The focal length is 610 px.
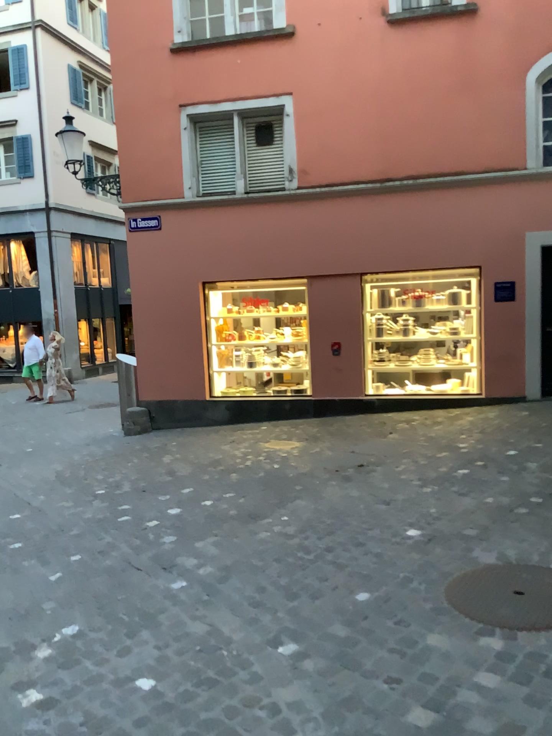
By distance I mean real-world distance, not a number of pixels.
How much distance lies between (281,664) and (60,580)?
1798 mm

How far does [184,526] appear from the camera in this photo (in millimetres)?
4680

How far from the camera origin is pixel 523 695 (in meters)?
2.25

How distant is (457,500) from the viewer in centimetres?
453

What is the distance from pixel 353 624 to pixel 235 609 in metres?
0.63

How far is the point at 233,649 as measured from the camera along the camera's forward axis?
9.06ft

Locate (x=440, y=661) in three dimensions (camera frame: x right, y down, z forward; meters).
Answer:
(0.68, 1.24, 2.53)

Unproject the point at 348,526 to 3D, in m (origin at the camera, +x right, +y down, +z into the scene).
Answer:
(0.51, 1.15, 4.25)

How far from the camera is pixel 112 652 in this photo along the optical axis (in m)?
2.82

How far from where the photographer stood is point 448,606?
9.80 feet

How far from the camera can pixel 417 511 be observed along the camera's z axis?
439 centimetres

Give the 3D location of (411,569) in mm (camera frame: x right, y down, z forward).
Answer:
(768, 1179, 3453)

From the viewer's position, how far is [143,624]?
122 inches

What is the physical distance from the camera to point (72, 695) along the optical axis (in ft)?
8.16
